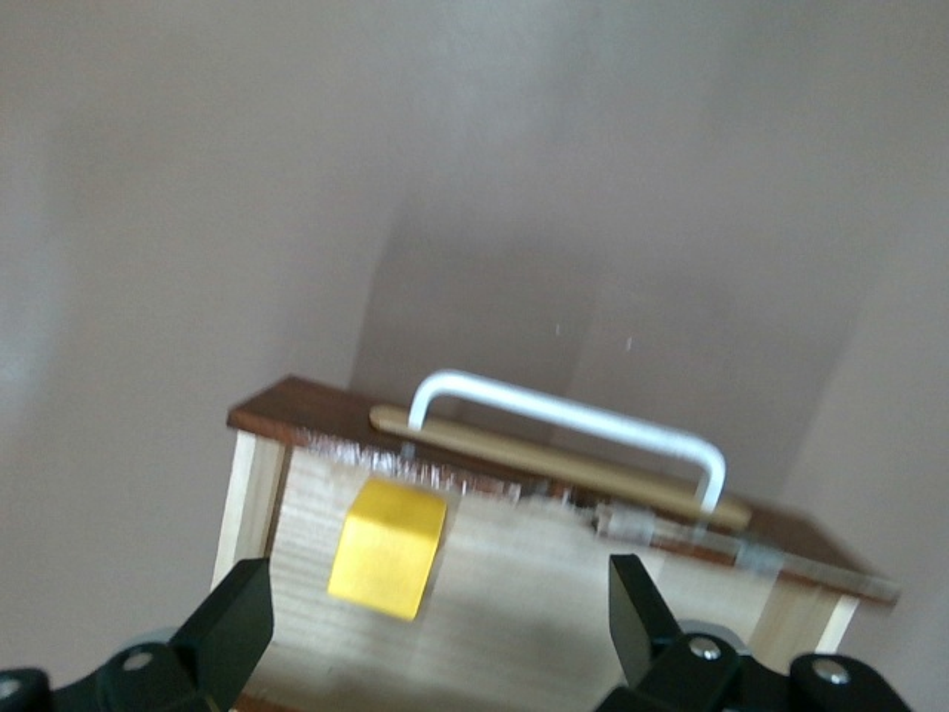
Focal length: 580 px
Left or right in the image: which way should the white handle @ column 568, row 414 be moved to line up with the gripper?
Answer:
Left
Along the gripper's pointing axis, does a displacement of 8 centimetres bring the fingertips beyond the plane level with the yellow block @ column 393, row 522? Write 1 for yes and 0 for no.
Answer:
0
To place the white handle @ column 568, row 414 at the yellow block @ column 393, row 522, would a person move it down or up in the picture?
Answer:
Down
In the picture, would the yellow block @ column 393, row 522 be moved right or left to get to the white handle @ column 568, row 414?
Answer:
Right
